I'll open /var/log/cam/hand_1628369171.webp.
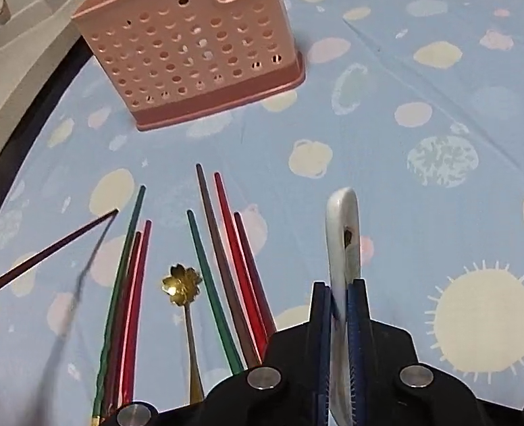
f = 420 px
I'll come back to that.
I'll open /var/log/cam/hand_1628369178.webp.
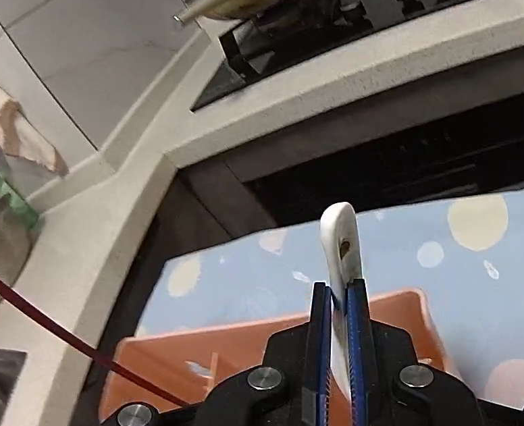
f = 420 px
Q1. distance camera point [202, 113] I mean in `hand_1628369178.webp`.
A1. about 28.4 inches

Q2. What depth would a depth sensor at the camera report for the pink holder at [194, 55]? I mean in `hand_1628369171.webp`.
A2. about 13.9 inches

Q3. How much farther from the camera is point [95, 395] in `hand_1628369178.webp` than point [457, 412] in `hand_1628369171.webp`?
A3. 16.2 inches

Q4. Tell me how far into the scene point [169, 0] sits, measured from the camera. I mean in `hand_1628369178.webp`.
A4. about 40.7 inches

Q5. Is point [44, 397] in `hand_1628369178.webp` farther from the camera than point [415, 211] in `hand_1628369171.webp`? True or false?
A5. true

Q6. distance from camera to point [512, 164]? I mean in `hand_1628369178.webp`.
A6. about 22.7 inches

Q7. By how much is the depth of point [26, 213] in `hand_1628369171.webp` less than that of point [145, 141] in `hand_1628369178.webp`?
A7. 15.3 inches

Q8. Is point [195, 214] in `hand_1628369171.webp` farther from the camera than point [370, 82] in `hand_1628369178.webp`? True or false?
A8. false

